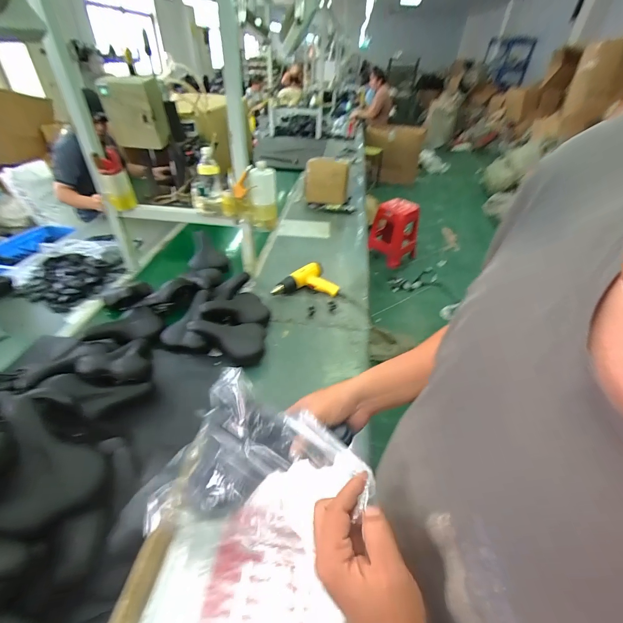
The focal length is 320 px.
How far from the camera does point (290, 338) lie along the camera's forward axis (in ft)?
3.91

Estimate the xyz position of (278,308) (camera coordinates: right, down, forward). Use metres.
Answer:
(-0.138, -0.011, 1.315)

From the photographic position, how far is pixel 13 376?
921 millimetres

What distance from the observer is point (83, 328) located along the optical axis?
1.24 m

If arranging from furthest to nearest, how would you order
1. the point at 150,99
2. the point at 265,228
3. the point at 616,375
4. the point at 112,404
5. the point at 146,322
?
the point at 150,99, the point at 265,228, the point at 146,322, the point at 112,404, the point at 616,375

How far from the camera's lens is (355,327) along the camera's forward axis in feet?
4.07

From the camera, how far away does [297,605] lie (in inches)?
19.26

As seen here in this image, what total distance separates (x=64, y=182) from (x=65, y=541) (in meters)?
2.01

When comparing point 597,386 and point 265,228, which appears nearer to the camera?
point 597,386

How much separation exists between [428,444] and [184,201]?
2.19 meters

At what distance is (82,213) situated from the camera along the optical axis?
207.9 cm

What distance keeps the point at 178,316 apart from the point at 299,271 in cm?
54.6

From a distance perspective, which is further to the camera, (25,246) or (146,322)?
(25,246)

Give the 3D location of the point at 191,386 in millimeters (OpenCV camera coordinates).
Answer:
(-360, 223, 955)

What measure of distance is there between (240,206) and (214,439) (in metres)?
0.93

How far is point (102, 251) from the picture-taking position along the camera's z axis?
1.49 m

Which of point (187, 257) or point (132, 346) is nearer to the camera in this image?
point (132, 346)

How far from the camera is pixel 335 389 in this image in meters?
0.47

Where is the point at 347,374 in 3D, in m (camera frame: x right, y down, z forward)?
(0.120, 0.210, 1.069)

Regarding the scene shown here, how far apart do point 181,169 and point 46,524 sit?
78.16 inches

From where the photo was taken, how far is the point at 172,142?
6.162 feet

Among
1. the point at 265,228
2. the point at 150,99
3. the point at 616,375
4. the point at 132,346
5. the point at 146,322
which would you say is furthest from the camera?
the point at 150,99

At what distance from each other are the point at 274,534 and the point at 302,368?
57.1cm
